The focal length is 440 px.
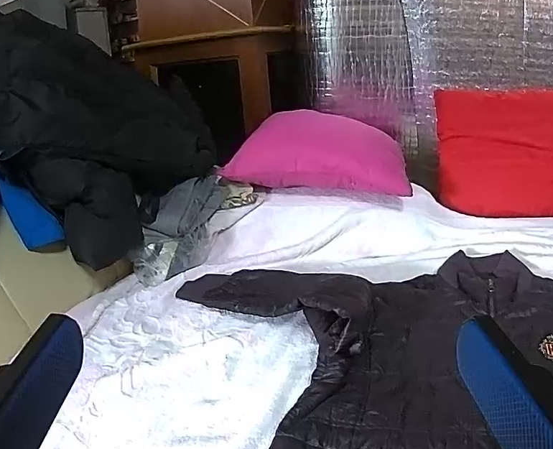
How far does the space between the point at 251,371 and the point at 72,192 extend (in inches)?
16.07

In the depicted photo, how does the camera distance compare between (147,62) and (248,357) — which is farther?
(147,62)

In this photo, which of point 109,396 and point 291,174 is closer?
point 109,396

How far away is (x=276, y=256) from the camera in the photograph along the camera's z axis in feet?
2.933

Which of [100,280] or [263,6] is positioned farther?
[263,6]

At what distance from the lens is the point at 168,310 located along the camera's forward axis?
73.6 centimetres

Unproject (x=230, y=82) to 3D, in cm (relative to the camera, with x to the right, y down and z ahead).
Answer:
(-12.5, -38.6, 116.1)

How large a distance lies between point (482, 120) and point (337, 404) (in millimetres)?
925

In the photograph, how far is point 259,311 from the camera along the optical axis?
2.104 ft

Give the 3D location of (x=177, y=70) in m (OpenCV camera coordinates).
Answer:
(-0.286, -0.441, 1.190)

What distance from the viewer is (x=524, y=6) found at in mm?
977

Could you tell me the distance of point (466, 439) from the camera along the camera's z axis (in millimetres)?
406

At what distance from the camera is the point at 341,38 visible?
1.205 metres

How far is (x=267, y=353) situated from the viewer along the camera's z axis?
0.606 m

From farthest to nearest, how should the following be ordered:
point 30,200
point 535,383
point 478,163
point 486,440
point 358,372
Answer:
point 478,163
point 30,200
point 358,372
point 486,440
point 535,383

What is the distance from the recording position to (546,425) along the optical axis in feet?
0.222

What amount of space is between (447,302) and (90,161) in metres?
0.628

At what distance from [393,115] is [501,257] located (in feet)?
2.176

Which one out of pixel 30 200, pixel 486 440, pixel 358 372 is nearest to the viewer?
pixel 486 440

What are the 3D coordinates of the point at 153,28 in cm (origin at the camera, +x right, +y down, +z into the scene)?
(-36.2, -57.1, 116.8)

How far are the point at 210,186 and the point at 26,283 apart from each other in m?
0.443

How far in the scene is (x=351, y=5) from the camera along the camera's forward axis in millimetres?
1148

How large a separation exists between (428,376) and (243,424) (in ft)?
0.792
